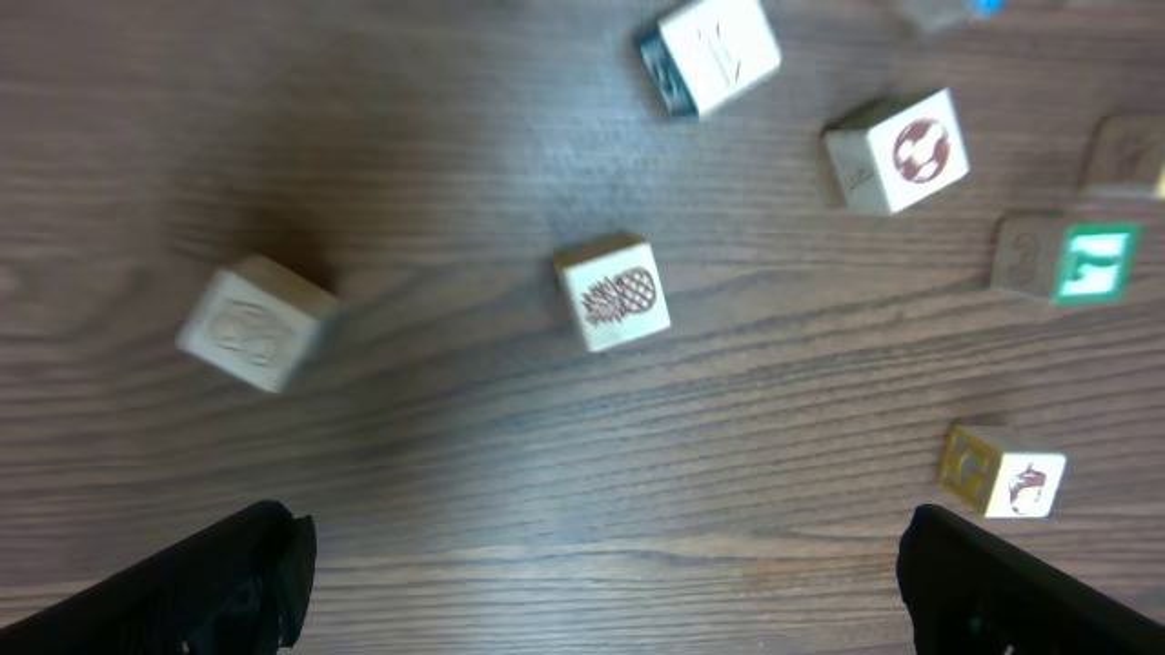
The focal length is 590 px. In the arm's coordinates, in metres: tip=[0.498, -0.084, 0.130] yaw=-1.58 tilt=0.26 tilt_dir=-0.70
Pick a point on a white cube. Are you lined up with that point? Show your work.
White cube: at (896, 146)
Where the gripper would land: (523, 325)
Gap right in the picture ~ 0.122 m
Gap up in the picture ~ 0.066 m
Picture right, in the arm's axes = (cos(yaw), sin(yaw)) = (cos(-1.58), sin(-1.58)) = (-0.009, -1.000)
Picture up, in the arm's axes = (-sin(yaw), cos(yaw)) = (1.000, -0.009)
Move = gap right * picture right + gap up * picture up = 0.122 * (-0.009, -1.000) + 0.066 * (1.000, -0.009) = (0.065, -0.123) m
Target = tip + move = (0.498, -0.084) + (0.065, -0.123) = (0.563, -0.207) m
Length of the move = sqrt(0.065**2 + (-0.123)**2) = 0.139 m
Lined up (within 0.02 m)? 0.139 >= 0.02, so no
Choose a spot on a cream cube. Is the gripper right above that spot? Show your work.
Cream cube: at (1002, 473)
Where the gripper would land: (523, 325)
Gap right in the picture ~ 0.194 m
Gap up in the picture ~ -0.062 m
Picture right, in the arm's axes = (cos(yaw), sin(yaw)) = (cos(-1.58), sin(-1.58)) = (-0.009, -1.000)
Picture up, in the arm's axes = (-sin(yaw), cos(yaw)) = (1.000, -0.009)
Move = gap right * picture right + gap up * picture up = 0.194 * (-0.009, -1.000) + (-0.062) * (1.000, -0.009) = (-0.064, -0.193) m
Target = tip + move = (0.498, -0.084) + (-0.064, -0.193) = (0.434, -0.277) m
Length of the move = sqrt((-0.064)**2 + (-0.193)**2) = 0.203 m
Lined up (within 0.02 m)? 0.203 >= 0.02, so no
